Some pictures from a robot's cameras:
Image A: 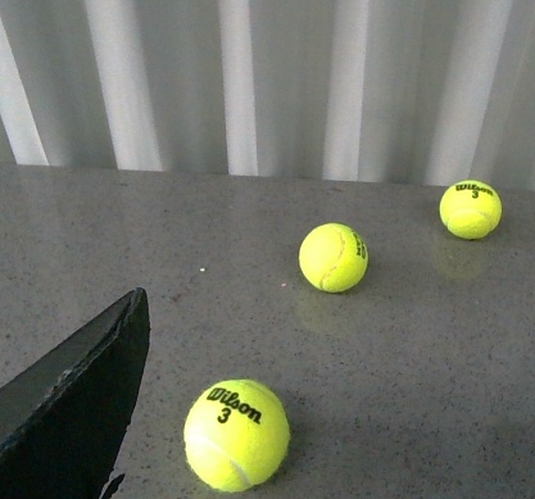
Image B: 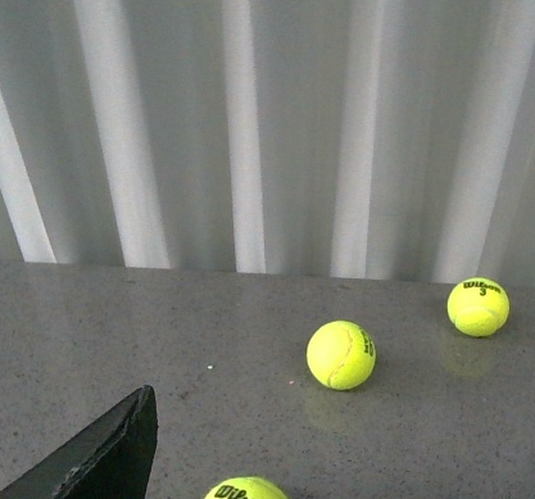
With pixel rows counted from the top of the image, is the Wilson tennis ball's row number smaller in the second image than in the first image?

no

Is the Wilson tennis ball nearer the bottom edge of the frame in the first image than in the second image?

no

